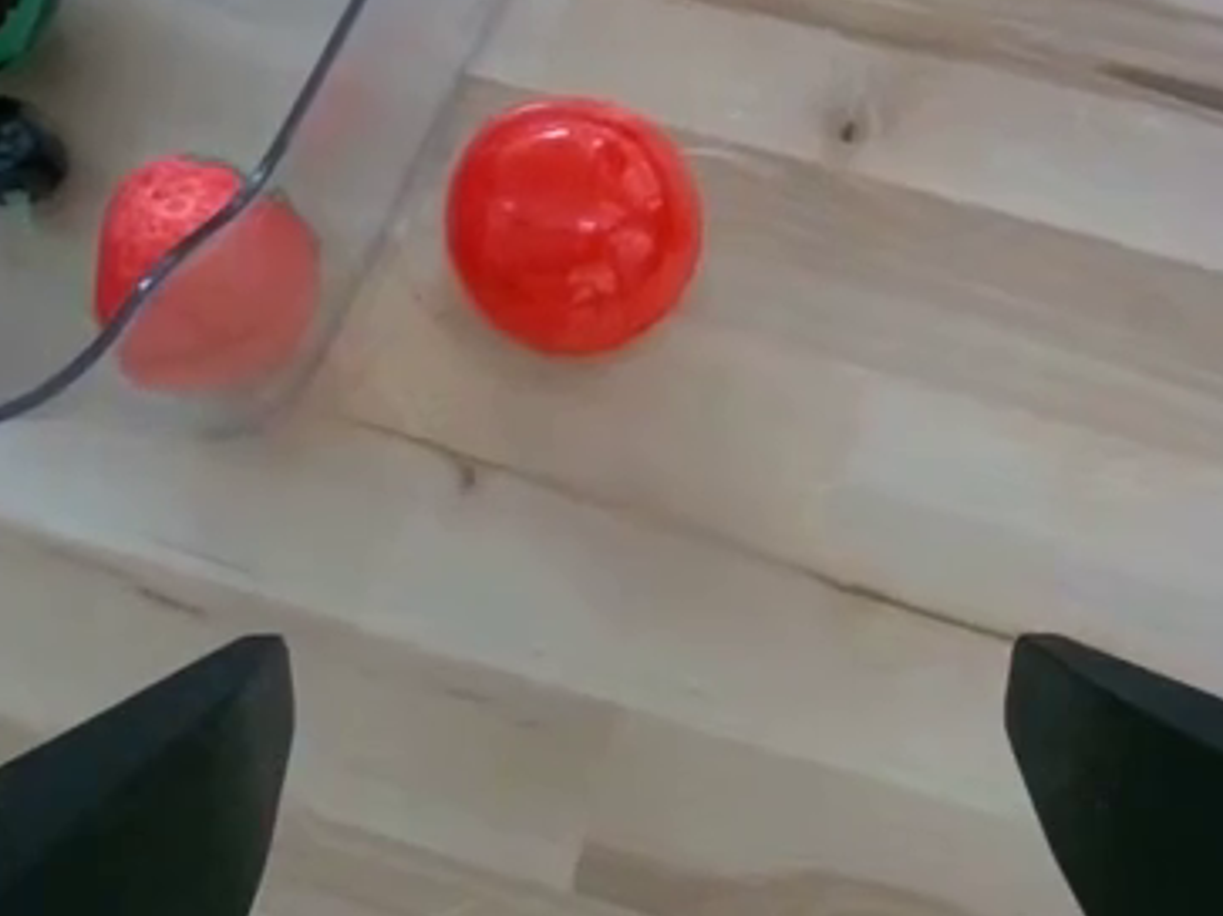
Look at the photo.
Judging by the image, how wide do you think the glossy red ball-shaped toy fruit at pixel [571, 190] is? 2.1 inches
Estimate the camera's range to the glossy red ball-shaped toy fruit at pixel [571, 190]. 8.7 inches
